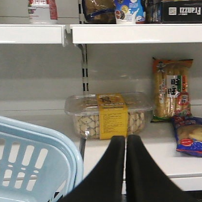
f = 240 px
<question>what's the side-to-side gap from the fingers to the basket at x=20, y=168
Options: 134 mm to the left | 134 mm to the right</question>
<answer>134 mm to the left</answer>
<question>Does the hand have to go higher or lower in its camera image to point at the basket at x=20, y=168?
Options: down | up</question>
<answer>down</answer>
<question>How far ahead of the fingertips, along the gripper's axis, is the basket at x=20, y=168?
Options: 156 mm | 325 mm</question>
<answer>156 mm</answer>
